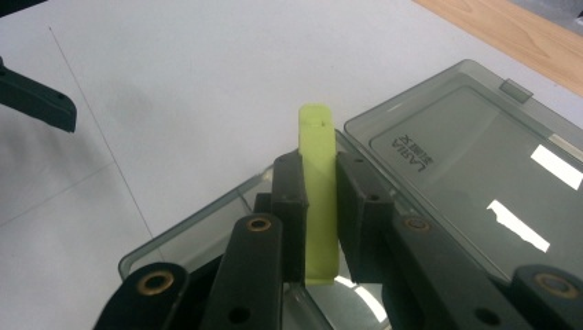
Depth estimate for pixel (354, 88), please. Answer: approximately 23.7 cm
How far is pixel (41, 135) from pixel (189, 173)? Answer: approximately 12.9 cm
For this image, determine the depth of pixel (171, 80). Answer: approximately 25.3 cm
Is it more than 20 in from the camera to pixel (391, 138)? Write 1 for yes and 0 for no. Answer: 0
